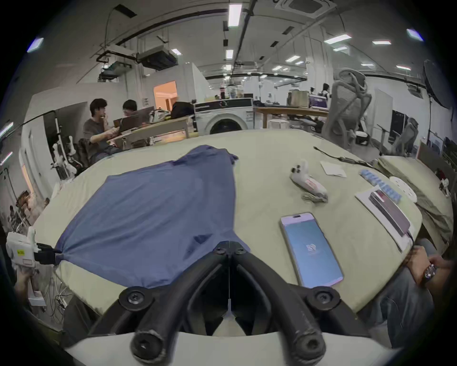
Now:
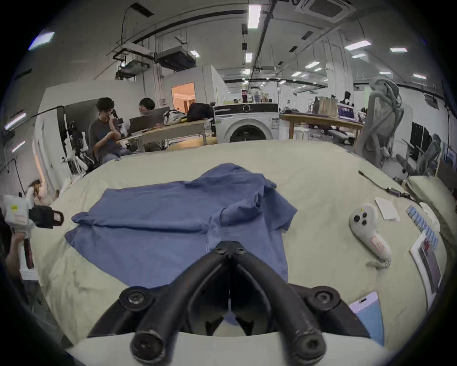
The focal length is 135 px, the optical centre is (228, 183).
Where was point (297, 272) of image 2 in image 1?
[245, 198]
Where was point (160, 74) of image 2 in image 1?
[142, 74]
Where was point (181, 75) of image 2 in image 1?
[162, 74]
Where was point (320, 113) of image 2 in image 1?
[292, 104]
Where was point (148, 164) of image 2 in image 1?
[141, 156]
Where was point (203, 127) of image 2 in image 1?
[185, 124]
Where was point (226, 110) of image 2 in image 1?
[205, 106]
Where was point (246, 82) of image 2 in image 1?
[228, 78]
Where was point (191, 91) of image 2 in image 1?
[173, 89]
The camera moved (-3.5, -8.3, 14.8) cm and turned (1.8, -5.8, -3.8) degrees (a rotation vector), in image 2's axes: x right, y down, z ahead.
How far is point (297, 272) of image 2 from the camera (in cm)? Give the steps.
Match in image 1: (245, 198)
Lens distortion: too large to triangulate
Depth by eye ≈ 15.4 cm
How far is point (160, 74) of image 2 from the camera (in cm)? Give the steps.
Match in image 1: (142, 74)
Lens distortion: too large to triangulate
Depth by eye ≈ 425.8 cm
